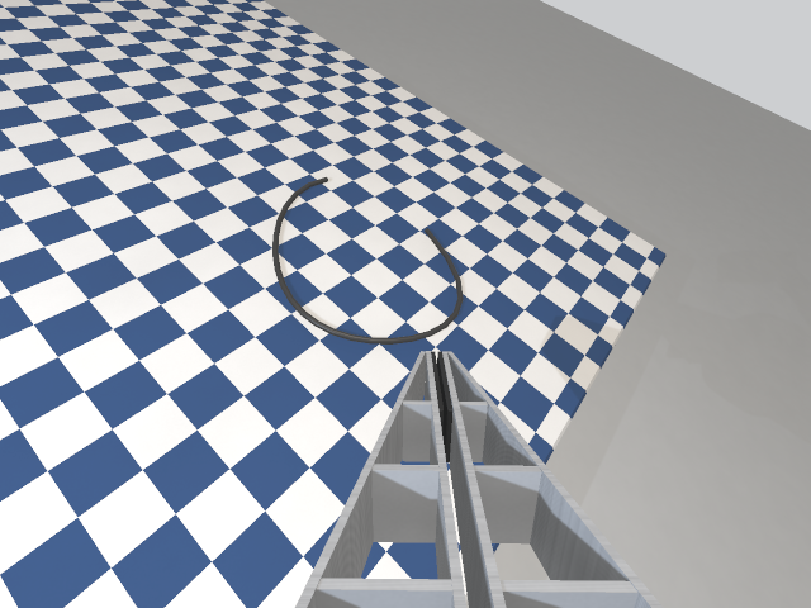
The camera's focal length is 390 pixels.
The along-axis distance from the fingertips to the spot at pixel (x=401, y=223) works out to 191mm.
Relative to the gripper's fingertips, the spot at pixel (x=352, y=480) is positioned 34mm left, 75mm down and 32mm forward.
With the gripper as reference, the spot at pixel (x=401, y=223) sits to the left.
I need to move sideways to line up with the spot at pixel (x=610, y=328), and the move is 135mm right.
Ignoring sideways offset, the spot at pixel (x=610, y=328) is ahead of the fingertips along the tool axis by 145mm.
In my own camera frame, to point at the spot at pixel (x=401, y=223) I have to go up.
